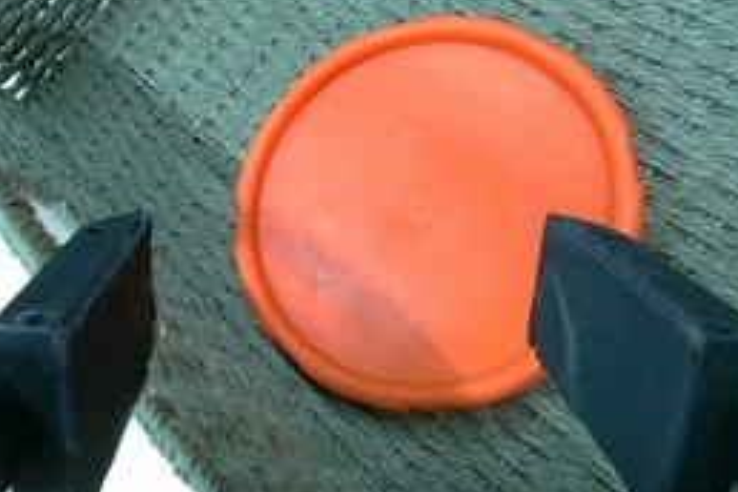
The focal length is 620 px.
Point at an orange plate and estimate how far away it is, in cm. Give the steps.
Pixel: (444, 135)
Endpoints: (315, 379), (545, 41)
Size in pixels = sqrt((545 - 315)**2 + (379 - 41)**2) = 409 px
Real size ~ 15.1 cm
Depth = focal length * real size / size in pixels = 620 * 15.1 / 409 = 22.9 cm
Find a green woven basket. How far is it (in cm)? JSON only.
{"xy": [92, 35], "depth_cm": 36.8}
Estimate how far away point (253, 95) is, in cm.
30.5
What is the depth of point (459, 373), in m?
0.212
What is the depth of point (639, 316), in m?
0.075
